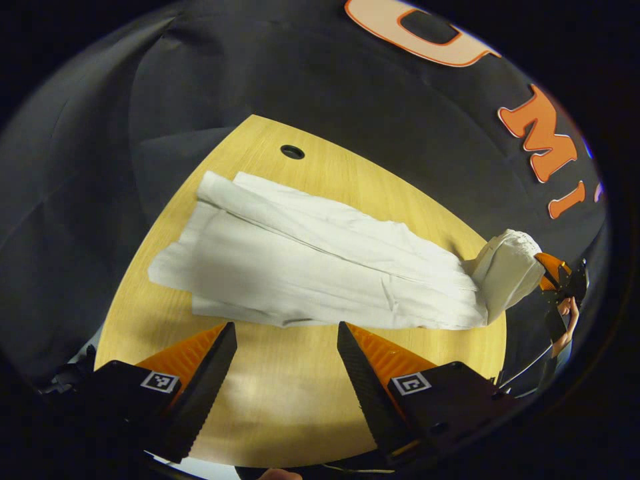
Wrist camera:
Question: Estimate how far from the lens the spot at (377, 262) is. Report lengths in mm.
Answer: 355 millimetres

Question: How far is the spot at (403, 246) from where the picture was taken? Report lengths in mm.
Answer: 425 millimetres

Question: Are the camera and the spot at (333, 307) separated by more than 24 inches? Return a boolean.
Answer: false

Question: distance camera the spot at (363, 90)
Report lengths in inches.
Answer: 14.8 inches

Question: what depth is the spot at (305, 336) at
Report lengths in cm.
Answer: 23.1 centimetres

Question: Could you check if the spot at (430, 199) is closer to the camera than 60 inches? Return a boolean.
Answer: true

